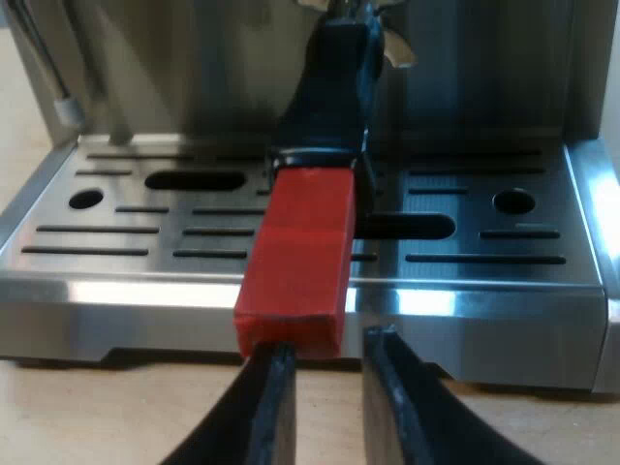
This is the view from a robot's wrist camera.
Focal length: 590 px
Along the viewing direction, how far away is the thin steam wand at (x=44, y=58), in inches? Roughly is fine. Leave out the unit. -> 12
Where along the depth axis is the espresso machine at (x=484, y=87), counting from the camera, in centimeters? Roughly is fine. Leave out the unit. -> 31
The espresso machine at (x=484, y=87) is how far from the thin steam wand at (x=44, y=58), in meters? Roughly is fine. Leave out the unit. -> 0.23
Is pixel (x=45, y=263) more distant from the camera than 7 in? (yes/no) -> Yes
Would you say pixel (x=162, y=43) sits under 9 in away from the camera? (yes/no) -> No
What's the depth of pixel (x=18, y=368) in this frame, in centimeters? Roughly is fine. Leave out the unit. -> 31
